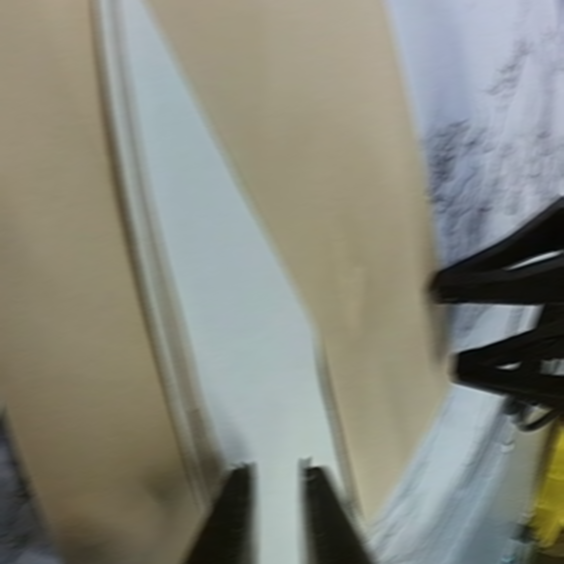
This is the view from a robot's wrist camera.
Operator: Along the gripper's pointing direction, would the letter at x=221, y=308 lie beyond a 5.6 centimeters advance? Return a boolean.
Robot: False
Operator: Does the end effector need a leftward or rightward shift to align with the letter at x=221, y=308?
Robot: Left.
